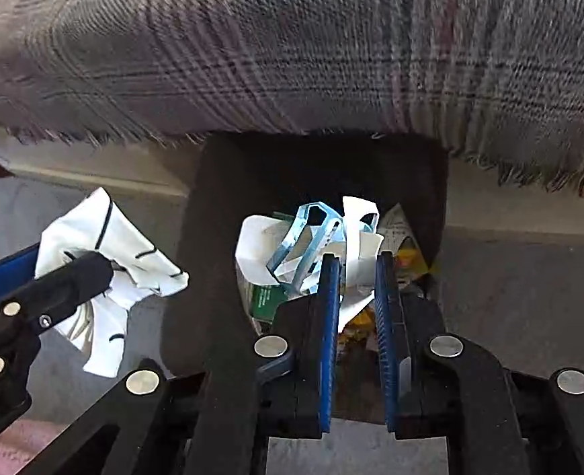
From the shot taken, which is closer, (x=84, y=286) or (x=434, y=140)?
(x=84, y=286)

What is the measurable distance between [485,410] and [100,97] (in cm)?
29.4

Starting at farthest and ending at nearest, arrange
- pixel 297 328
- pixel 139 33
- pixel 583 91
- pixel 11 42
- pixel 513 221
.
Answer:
pixel 513 221
pixel 11 42
pixel 139 33
pixel 583 91
pixel 297 328

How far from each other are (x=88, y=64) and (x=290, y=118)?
134 millimetres

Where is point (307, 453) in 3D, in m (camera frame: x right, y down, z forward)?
(0.010, 0.261, 0.452)

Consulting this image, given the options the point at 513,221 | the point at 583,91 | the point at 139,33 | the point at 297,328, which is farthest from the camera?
the point at 513,221

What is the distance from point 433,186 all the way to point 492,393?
8.09 inches

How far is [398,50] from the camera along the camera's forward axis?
0.509 ft

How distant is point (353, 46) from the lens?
0.524 feet

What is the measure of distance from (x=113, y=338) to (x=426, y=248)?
274mm

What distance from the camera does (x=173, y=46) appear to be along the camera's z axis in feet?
0.610

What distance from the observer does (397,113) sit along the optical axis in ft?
0.696

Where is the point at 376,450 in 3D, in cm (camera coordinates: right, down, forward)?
(8.7, 24.9, 42.7)

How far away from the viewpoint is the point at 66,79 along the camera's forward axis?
243mm

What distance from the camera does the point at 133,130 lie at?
1.028 ft

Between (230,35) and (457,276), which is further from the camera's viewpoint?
(457,276)

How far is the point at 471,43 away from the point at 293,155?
6.81 inches

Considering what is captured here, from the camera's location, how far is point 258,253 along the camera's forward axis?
32.2cm

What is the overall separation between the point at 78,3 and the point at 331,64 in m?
0.160

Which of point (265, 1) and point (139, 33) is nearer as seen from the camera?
point (265, 1)

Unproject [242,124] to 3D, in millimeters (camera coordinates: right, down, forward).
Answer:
(-34, -75, 271)

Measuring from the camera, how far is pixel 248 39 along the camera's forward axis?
17.1cm

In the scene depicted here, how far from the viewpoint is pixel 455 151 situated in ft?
0.781
